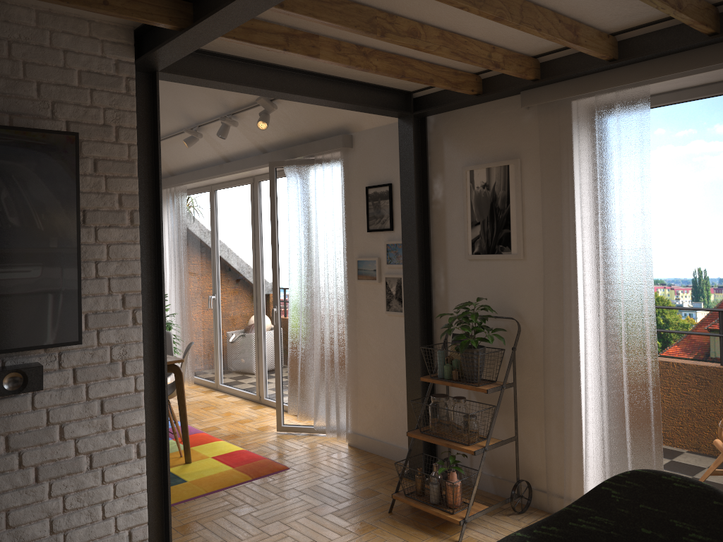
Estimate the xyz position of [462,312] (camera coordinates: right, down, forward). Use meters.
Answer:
(0.58, 0.39, 3.58)

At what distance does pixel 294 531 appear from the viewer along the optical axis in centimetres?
334

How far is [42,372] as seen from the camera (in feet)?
7.74

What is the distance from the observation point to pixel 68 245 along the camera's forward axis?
2.44 meters

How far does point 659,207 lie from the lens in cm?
324

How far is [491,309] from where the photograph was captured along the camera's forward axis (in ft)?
11.6

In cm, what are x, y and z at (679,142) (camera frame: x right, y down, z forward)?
(161, -51, 316)

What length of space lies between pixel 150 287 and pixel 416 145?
1992 mm

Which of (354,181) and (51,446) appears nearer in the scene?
(51,446)

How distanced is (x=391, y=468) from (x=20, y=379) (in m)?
2.62

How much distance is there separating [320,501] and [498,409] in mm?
1225

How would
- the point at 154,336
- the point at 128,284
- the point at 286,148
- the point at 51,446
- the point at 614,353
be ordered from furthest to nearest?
the point at 286,148 → the point at 614,353 → the point at 154,336 → the point at 128,284 → the point at 51,446

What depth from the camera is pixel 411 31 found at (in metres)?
2.71

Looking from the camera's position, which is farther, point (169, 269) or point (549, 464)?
point (169, 269)

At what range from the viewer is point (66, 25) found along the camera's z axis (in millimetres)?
2531

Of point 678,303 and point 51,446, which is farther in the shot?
point 678,303

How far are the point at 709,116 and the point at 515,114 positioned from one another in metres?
0.99

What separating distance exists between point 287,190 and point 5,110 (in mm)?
2853

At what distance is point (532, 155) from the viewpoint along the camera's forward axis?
3537 millimetres

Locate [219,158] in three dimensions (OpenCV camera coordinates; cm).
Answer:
(-138, -84, 612)

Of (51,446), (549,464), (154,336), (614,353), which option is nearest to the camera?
(51,446)

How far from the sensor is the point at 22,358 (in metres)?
2.40

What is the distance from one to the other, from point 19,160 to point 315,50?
1317mm
